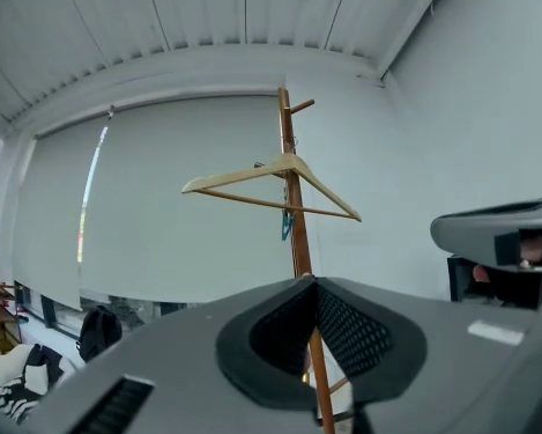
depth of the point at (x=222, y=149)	127.2 centimeters
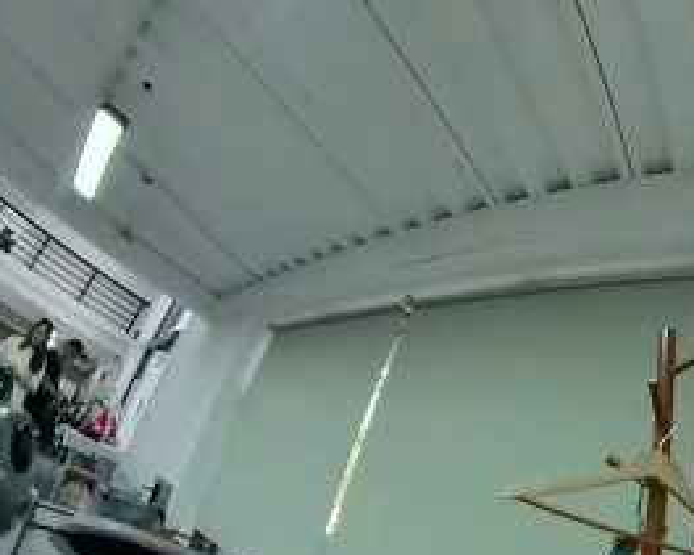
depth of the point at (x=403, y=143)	213.6 centimeters
